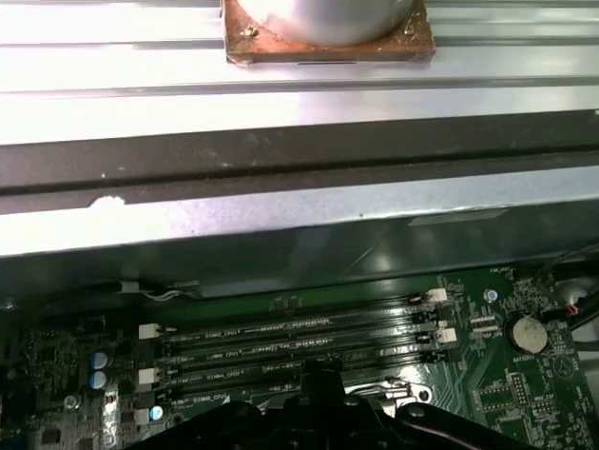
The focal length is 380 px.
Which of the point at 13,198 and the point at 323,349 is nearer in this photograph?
the point at 13,198

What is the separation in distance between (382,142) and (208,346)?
0.533 ft

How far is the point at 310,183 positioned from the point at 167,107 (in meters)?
0.223

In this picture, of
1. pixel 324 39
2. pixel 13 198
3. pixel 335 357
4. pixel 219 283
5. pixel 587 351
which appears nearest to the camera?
pixel 13 198

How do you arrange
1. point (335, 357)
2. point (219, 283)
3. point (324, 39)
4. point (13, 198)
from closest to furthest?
point (13, 198), point (219, 283), point (335, 357), point (324, 39)

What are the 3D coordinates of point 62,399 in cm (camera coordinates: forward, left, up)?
(18.3, 11.8, -8.6)

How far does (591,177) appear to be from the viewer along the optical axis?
0.072 meters

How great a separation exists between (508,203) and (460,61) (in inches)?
10.66

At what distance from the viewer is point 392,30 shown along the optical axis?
11.38 inches

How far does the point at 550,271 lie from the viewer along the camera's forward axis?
0.230 meters

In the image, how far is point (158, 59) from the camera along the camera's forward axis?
27.1 cm

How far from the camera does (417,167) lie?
2.69 inches

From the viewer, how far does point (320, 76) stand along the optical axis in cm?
27.8

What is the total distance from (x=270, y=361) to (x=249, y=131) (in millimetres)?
158

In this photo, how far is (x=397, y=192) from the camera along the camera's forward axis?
0.067 metres

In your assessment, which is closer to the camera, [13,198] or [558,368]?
[13,198]

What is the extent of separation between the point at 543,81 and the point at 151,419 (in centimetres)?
35.0

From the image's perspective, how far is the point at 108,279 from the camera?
14.6 centimetres

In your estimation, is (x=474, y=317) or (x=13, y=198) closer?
(x=13, y=198)

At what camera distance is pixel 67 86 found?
0.251m

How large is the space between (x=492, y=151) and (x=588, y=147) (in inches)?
0.80

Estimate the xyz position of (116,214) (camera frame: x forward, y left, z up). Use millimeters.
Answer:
(61, 30, 2)

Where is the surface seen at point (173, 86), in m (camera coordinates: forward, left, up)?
(0.264, 0.089, 0.098)
